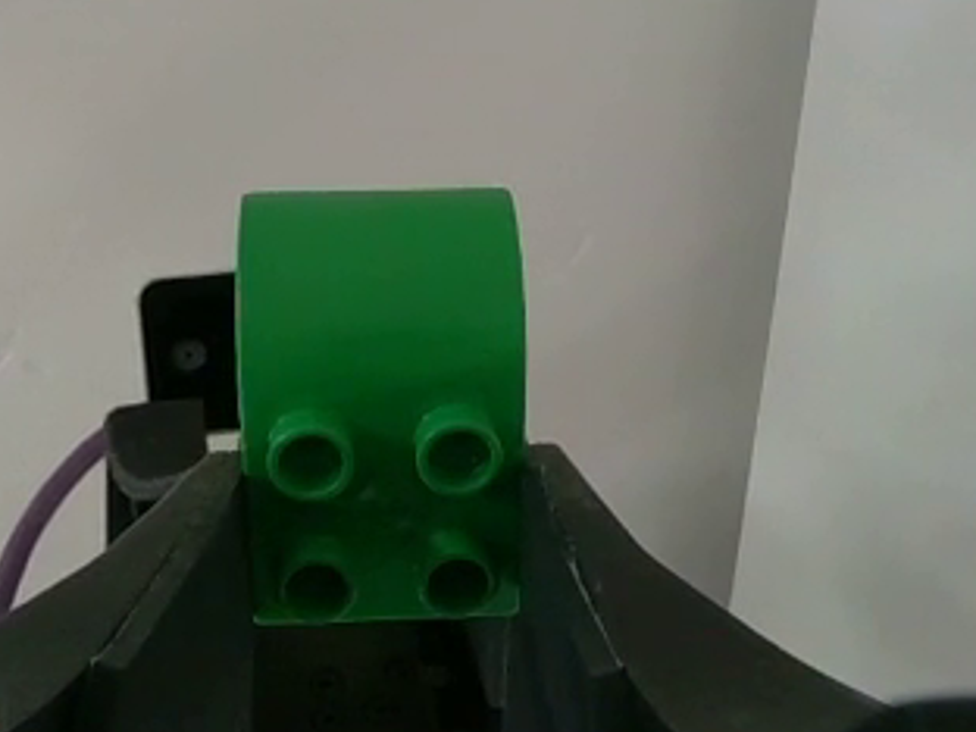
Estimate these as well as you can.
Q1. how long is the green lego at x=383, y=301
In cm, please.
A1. 4.7 centimeters

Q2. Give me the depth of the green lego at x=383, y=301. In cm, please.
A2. 13.2 centimeters

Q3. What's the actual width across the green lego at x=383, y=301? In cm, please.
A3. 3.0 centimeters

